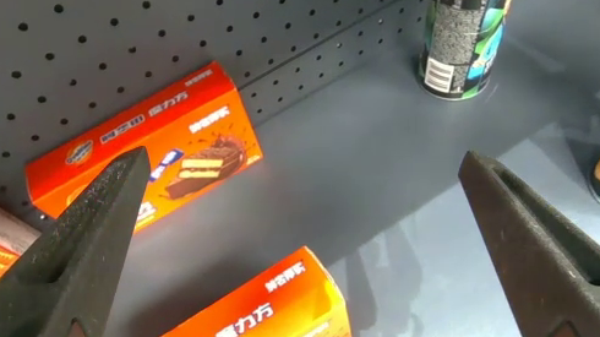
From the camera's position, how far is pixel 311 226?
34.4 cm

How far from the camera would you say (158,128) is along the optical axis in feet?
0.98

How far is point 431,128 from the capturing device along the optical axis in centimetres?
38.2

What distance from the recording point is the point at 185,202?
374mm

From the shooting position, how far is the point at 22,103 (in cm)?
27.2

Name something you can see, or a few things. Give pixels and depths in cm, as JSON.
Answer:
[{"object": "back can", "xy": [467, 21], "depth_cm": 31.9}]

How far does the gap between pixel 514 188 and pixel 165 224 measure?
1.050 feet

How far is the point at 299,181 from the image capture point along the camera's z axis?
37.0 centimetres

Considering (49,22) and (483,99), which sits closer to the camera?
(49,22)

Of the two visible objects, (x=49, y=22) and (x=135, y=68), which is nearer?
(x=49, y=22)

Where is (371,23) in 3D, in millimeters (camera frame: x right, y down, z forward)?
(69, -141, 404)

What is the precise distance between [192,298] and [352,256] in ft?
0.44

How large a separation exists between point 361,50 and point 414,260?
0.22 m

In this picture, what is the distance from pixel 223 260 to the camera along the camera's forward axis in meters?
0.34

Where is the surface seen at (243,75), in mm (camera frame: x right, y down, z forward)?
(-52, -84, 364)

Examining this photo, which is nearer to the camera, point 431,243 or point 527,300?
point 527,300

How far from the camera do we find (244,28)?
0.33 meters

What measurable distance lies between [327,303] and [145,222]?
0.22 metres
